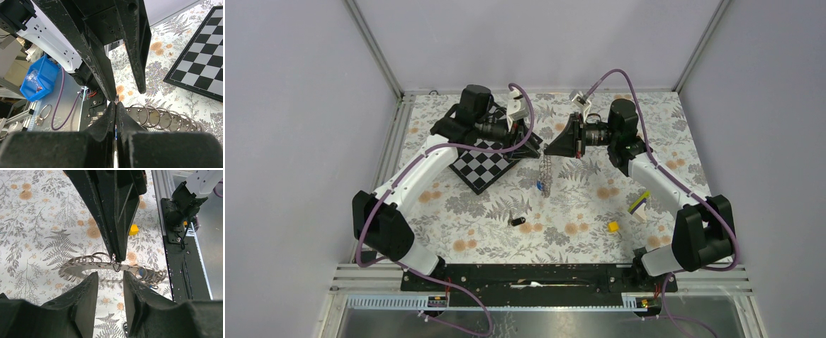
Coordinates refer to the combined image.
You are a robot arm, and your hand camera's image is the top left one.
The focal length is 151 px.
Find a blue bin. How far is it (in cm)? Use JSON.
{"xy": [39, 78], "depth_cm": 78.3}
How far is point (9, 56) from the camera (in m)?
2.219
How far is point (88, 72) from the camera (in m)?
0.549
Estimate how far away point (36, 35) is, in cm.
41.2
